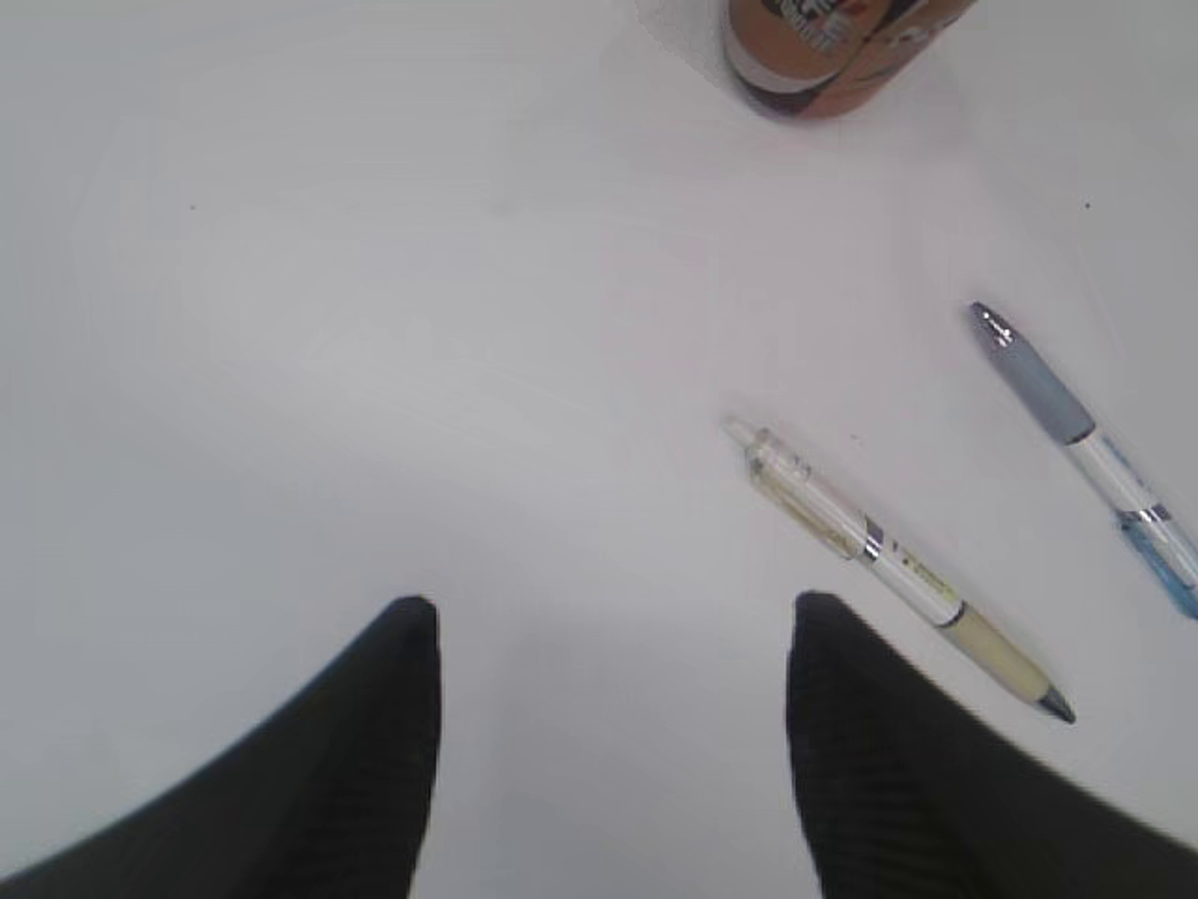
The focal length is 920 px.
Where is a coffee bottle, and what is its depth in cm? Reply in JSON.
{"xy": [813, 57], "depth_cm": 25.6}
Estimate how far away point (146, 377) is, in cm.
26.4
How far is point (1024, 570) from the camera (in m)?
0.305
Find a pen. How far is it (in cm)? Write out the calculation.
Location: (779, 472)
Endpoints: (725, 426), (1070, 722)
Span in pixels = sqrt((1070 - 725)**2 + (722 - 426)**2) = 455 px
True span ~ 14.6 cm
Distance = focal length * true span / span in pixels = 920 * 14.6 / 455 = 29.5 cm
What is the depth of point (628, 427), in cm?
28.7
